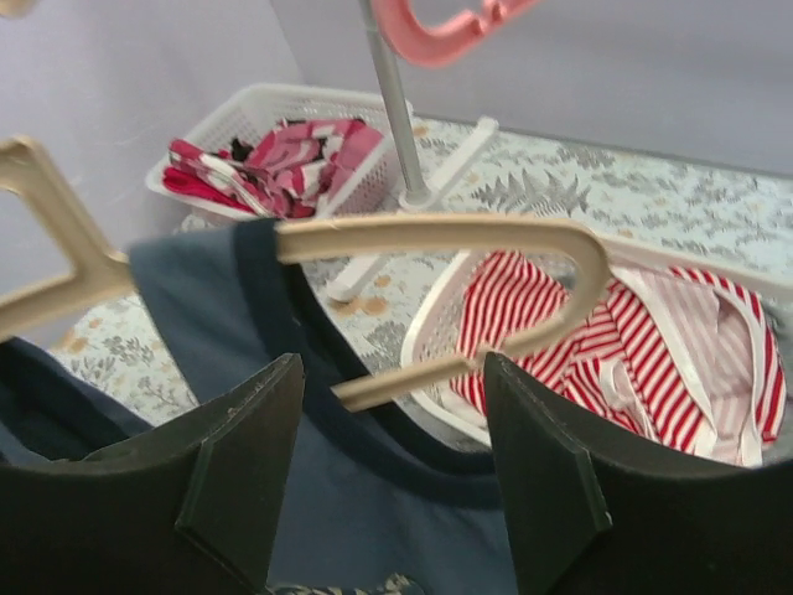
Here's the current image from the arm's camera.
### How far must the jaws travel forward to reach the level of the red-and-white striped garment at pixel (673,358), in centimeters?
13.9cm

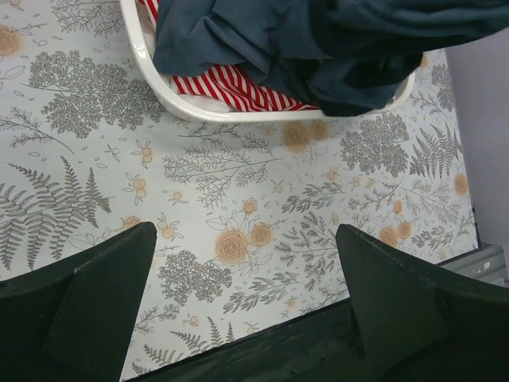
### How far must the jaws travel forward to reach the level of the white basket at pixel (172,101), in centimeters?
15.0cm

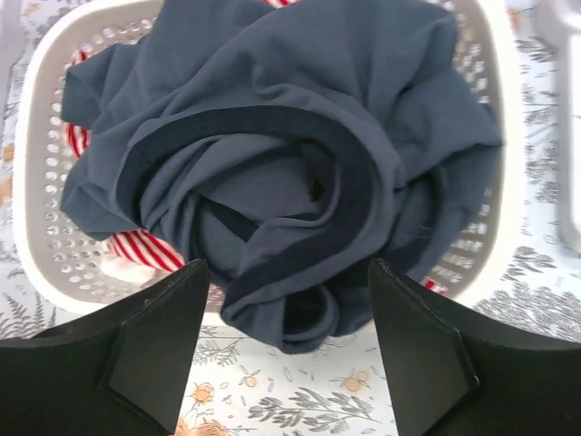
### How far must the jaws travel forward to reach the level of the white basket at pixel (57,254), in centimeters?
8.2cm

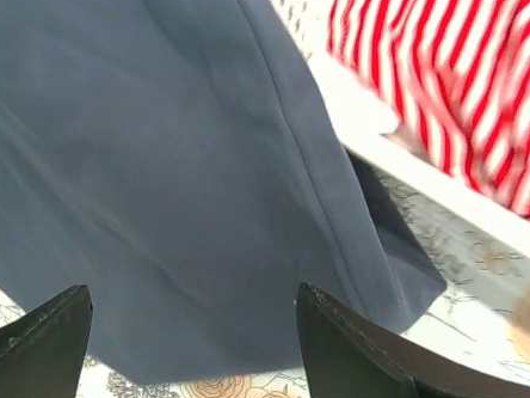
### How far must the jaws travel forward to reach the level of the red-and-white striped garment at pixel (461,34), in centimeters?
11.5cm

